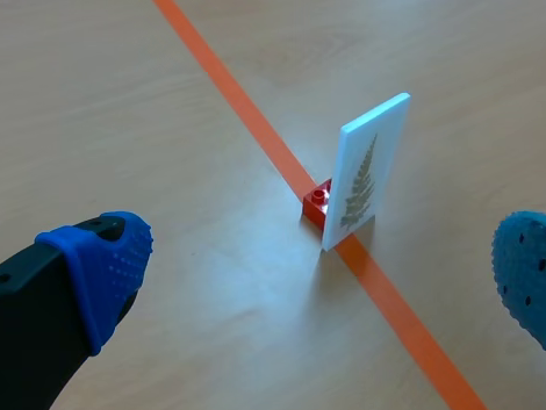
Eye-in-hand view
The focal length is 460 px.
At what distance from the camera does the spot at x=236, y=156 appear in cm?
Answer:
about 36.1 cm
Calculate the distance from the spot at x=394, y=268 to the spot at x=236, y=156. Use cm.
Answer:
about 14.7 cm
Which one is less deep in the scene, the spot at x=472, y=149 or the spot at x=394, y=268?
Answer:
the spot at x=394, y=268
Looking at this photo, is the spot at x=415, y=150 or the spot at x=340, y=402 farther from where the picture was taken?
Answer:
the spot at x=415, y=150
Depth of the spot at x=210, y=330 from the viewer in cm?
Answer:
about 28.4 cm
